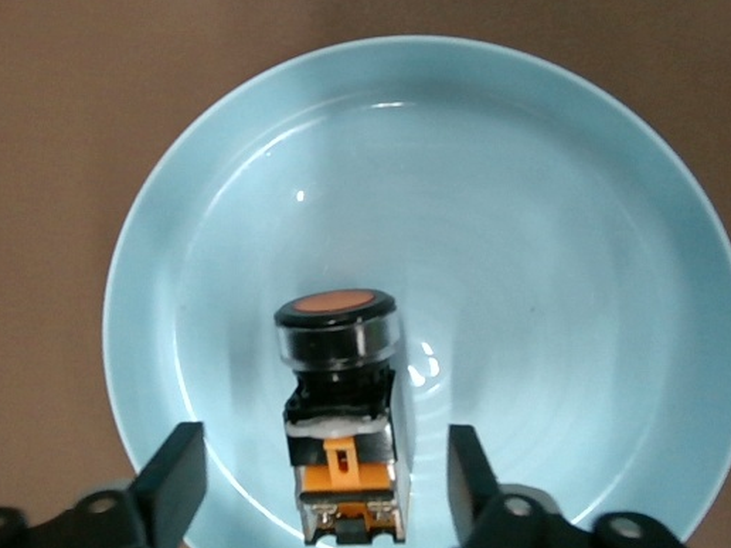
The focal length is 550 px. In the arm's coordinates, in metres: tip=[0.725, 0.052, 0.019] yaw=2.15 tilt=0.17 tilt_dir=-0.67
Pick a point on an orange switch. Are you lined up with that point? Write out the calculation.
Orange switch: pixel (339, 407)
Where the gripper would land: (325, 465)
Error right in the picture ≈ 0.009 m
Error up in the picture ≈ 0.026 m
Picture right, in the arm's axes = (cos(yaw), sin(yaw)) = (cos(2.15), sin(2.15)) = (-0.547, 0.837)
Picture up, in the arm's axes = (-sin(yaw), cos(yaw)) = (-0.837, -0.547)
Move = error right × picture right + error up × picture up = 0.009 × (-0.547, 0.837) + 0.026 × (-0.837, -0.547) = (-0.027, -0.007) m
New position = tip + move = (0.725, 0.052) + (-0.027, -0.007) = (0.698, 0.045) m
Distance to move = √((-0.027)² + (-0.007)²) = 0.028 m
Lined up (within 0.02 m)? 0.028 ≥ 0.02, so no
